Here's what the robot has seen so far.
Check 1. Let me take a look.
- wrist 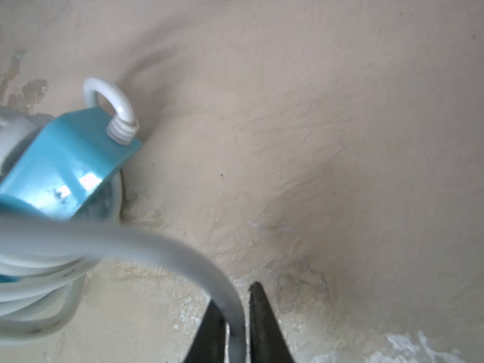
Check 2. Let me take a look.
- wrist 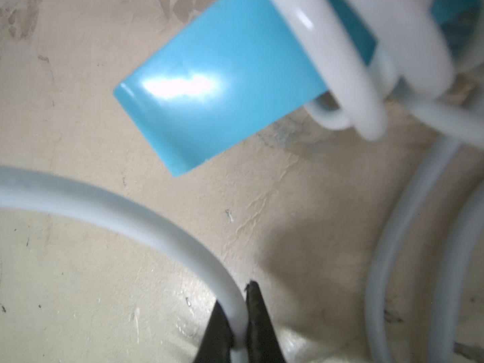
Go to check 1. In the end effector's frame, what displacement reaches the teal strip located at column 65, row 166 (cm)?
8.0 to the left, then 4.3 up, then 3.1 forward
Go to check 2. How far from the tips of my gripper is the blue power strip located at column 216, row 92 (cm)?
7.8
